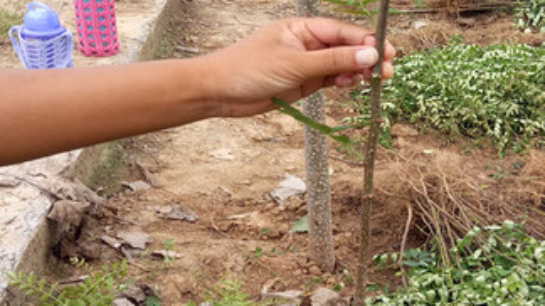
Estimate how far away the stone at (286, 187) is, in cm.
345.1
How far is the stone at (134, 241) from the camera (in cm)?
295.7
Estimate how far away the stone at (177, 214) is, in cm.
323.1
